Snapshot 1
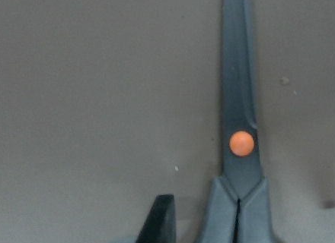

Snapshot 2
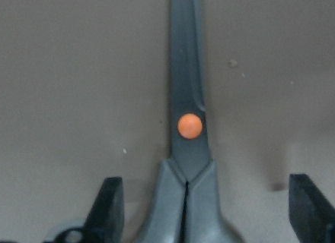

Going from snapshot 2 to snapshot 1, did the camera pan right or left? Left.
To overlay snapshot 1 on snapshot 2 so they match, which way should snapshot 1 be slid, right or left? Left.
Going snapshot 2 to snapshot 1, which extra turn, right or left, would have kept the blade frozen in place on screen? Right.
